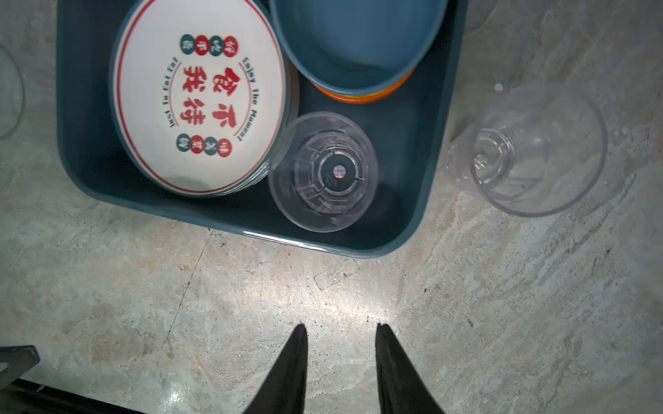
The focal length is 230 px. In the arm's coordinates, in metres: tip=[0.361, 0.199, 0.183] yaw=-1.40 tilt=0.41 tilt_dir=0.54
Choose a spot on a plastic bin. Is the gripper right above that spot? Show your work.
Plastic bin: pixel (403, 154)
Going straight down, the gripper lands at: (356, 256)
Offset right in the image ≈ 0.044 m
Offset up in the image ≈ 0.086 m
Image right, in the arm's axes = (cos(yaw), sin(yaw)) = (cos(-1.40), sin(-1.40)) = (0.170, -0.985)
Image up, in the arm's axes = (-sin(yaw), cos(yaw)) = (0.985, 0.170)
Move = offset right × image right + offset up × image up = 0.044 × (0.170, -0.985) + 0.086 × (0.985, 0.170) = (0.092, -0.029) m
New position = tip + move = (0.361, 0.199) + (0.092, -0.029) = (0.453, 0.170) m
Distance to move = √(0.092² + (-0.029)²) = 0.096 m
Lined up (within 0.02 m)? 0.096 ≥ 0.02, so no
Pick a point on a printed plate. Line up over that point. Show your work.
Printed plate: pixel (201, 97)
Going straight down, the gripper lands at: (356, 256)
Offset right in the image ≈ -0.169 m
Offset up in the image ≈ 0.142 m
Image right, in the arm's axes = (cos(yaw), sin(yaw)) = (cos(-1.40), sin(-1.40)) = (0.170, -0.985)
Image up, in the arm's axes = (-sin(yaw), cos(yaw)) = (0.985, 0.170)
Move = offset right × image right + offset up × image up = -0.169 × (0.170, -0.985) + 0.142 × (0.985, 0.170) = (0.111, 0.191) m
New position = tip + move = (0.361, 0.199) + (0.111, 0.191) = (0.472, 0.390) m
Distance to move = √(0.111² + 0.191²) = 0.221 m
Lined up before the move (within 0.02 m)? 0.221 ≥ 0.02, so no
